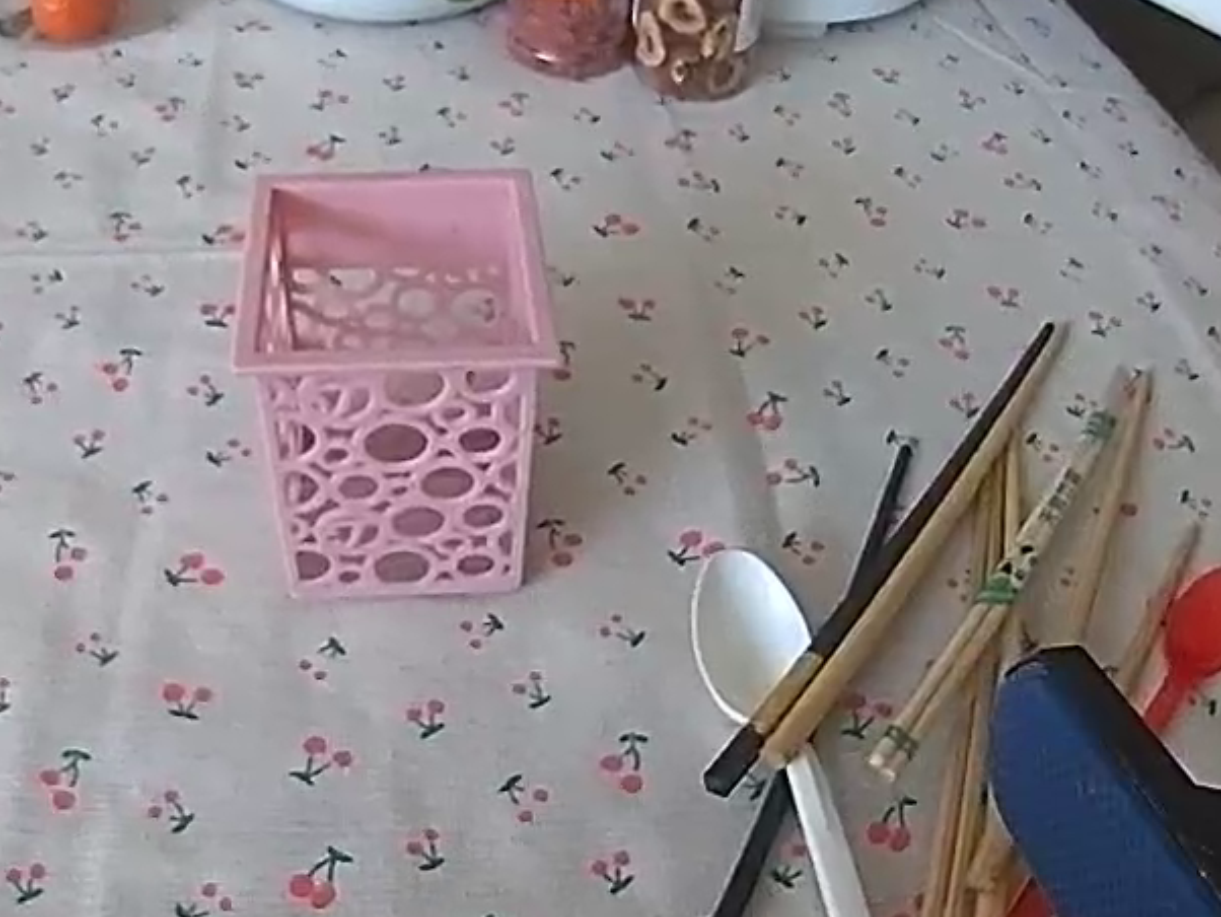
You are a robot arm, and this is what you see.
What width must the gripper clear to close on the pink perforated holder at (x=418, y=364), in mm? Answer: 68 millimetres
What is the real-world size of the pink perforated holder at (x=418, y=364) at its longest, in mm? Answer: 119 millimetres
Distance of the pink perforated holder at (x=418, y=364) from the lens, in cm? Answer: 29.3 centimetres
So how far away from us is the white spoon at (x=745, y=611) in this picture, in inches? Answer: 13.8 inches
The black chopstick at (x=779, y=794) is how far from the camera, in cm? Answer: 30.4 centimetres
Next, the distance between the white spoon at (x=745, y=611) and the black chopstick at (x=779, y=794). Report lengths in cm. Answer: 6.1 centimetres
